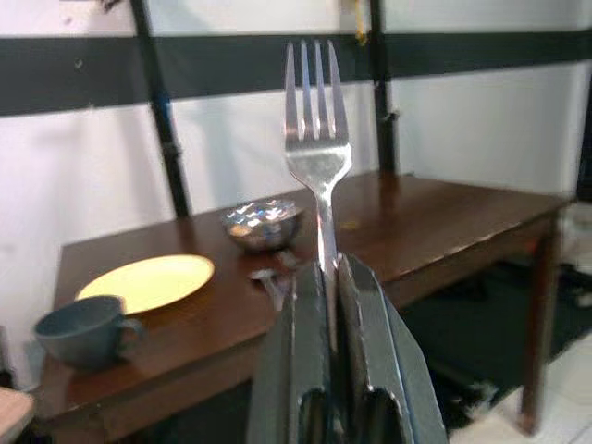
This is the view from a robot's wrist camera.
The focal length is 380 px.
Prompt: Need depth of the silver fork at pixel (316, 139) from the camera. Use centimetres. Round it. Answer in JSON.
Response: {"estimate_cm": 13}

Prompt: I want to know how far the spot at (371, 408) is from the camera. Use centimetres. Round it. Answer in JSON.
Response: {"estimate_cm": 7}

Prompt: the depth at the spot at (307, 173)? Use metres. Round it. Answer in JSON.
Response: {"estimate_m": 0.13}

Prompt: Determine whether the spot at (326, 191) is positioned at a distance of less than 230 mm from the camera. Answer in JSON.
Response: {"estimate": true}

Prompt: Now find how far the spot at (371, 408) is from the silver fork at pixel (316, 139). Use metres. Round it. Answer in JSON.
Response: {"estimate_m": 0.09}

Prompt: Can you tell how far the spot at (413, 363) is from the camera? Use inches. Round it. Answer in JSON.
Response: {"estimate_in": 3}

